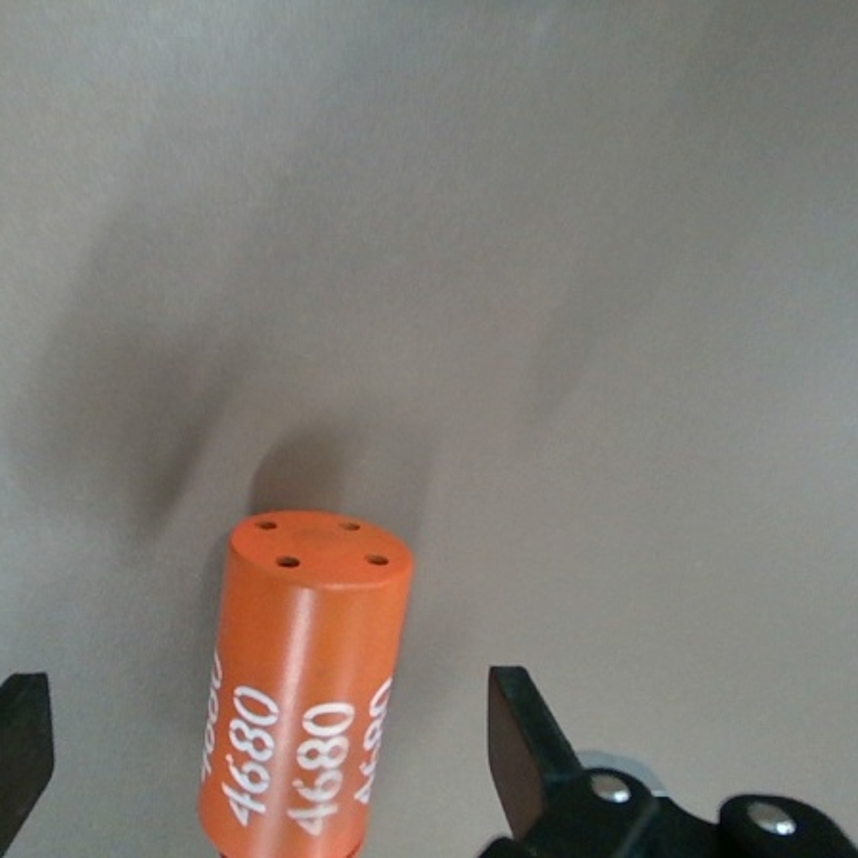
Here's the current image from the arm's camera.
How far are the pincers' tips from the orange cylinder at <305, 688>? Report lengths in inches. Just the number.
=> 0.3
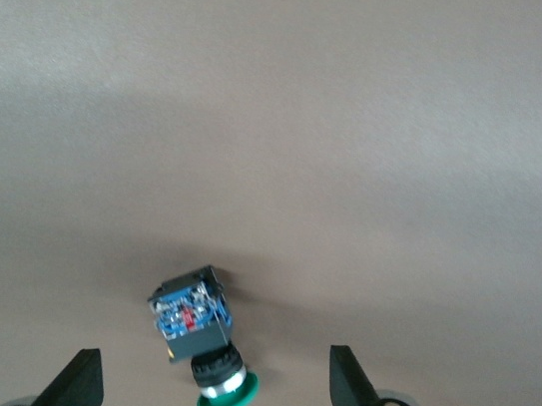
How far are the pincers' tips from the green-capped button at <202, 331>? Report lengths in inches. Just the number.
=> 1.8
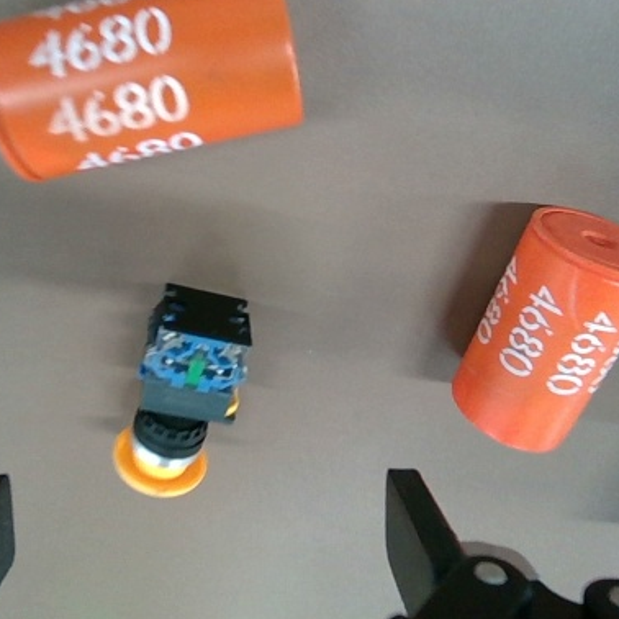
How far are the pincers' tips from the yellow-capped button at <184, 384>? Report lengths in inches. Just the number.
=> 2.6
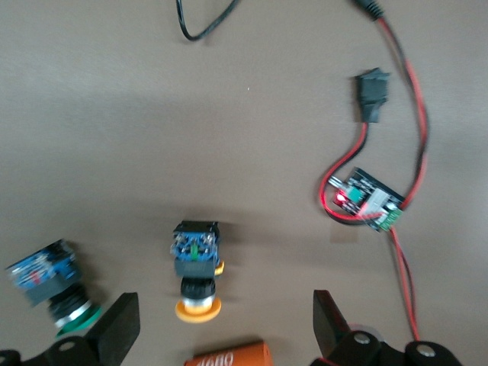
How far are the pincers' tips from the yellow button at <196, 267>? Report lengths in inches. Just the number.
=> 3.0
